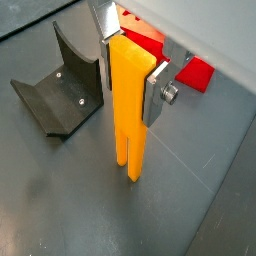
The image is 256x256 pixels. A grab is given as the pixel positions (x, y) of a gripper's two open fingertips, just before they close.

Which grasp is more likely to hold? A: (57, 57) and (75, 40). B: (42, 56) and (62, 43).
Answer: A

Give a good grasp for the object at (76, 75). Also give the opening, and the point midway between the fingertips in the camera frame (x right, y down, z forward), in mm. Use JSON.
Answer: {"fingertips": [[61, 63], [79, 50]], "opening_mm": 42, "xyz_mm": [-102, -100, 292]}

